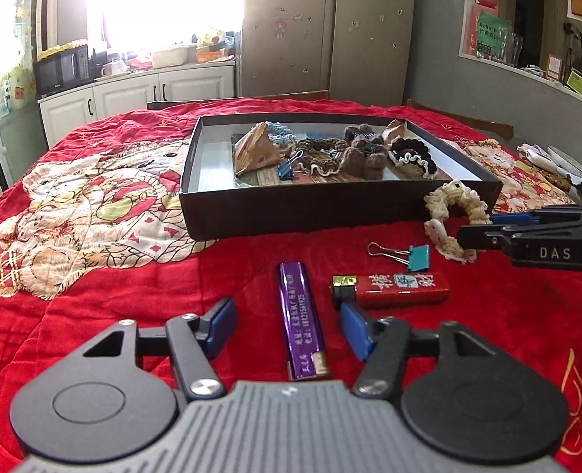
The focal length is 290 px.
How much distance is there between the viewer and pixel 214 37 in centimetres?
148.1

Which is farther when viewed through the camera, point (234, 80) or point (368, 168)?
point (234, 80)

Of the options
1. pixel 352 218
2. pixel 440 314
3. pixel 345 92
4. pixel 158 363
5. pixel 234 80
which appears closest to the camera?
pixel 158 363

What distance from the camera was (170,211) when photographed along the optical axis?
24.2 centimetres

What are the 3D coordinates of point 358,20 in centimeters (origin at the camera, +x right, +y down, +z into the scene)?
(34.3, -109.6, 112.7)

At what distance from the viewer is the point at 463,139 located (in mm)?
493

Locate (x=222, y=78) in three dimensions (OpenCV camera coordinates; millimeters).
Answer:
(-410, -945, 1501)

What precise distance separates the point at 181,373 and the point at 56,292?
0.173 m

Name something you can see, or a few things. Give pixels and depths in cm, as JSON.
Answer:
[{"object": "red lighter", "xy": [394, 289], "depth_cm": 17.1}, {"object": "purple lighter", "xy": [301, 318], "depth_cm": 15.3}, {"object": "shallow black box", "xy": [332, 210], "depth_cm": 22.2}, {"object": "teal binder clip", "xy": [410, 256], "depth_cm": 20.7}]

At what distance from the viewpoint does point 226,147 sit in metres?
0.349

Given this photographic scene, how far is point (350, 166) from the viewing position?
0.292 metres

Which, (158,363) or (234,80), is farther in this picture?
(234,80)

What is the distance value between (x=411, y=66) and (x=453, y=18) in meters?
0.430

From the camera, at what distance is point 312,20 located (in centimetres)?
109.8

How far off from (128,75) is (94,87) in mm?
242

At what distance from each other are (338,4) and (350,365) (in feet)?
5.024

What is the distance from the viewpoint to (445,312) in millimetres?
168

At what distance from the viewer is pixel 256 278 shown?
7.41 inches
